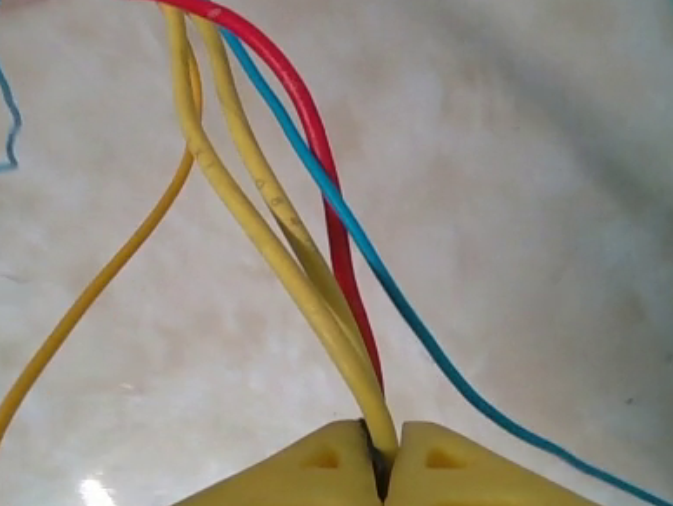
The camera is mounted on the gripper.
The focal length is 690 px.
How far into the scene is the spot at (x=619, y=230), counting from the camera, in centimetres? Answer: 23.9 centimetres
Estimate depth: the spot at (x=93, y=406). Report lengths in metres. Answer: 0.254 metres
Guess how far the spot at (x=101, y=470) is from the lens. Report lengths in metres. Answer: 0.248 metres
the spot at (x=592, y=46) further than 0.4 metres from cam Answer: No
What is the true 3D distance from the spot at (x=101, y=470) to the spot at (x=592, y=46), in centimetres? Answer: 24.0 centimetres
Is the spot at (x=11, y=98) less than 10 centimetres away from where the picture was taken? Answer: No
